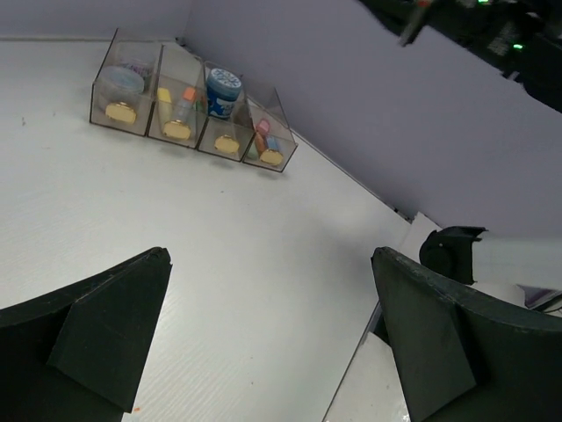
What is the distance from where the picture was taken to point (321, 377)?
37.4cm

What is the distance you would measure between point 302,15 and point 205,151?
38.3 cm

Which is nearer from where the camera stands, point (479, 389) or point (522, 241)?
point (479, 389)

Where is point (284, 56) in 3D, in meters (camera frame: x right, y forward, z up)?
(0.003, 0.762, 0.354)

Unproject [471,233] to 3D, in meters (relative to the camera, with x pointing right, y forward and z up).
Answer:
(0.240, 0.437, -0.022)

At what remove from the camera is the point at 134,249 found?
0.380m

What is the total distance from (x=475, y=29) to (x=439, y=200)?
16.67 inches

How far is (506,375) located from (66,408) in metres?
0.098

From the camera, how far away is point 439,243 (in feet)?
1.465

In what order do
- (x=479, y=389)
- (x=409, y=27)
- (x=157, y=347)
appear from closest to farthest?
1. (x=479, y=389)
2. (x=157, y=347)
3. (x=409, y=27)

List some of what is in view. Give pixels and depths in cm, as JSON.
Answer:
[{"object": "blue roll", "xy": [223, 88], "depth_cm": 61.1}, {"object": "grey-purple roll", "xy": [123, 77], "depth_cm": 50.5}, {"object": "bins", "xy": [228, 129], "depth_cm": 54.1}]

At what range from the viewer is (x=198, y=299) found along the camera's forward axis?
1.224 ft

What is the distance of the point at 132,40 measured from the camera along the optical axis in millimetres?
649

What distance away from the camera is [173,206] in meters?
0.451

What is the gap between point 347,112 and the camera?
744mm

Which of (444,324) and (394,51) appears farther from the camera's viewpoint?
(394,51)

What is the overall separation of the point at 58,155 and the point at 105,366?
0.413 meters

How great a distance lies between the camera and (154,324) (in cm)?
13.6
